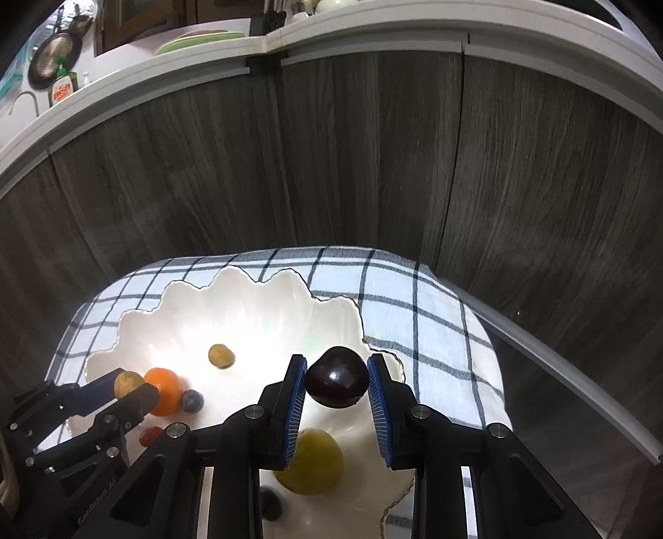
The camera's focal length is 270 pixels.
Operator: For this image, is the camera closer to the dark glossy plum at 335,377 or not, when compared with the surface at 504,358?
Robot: Yes.
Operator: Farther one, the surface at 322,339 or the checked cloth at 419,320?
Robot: Looks like the checked cloth at 419,320.
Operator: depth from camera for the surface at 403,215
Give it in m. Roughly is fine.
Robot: Around 0.37 meters.
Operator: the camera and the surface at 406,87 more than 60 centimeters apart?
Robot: No.
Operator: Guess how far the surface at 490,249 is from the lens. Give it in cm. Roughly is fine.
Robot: 28 centimeters or so.
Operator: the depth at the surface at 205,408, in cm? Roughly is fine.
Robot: Approximately 19 centimeters.
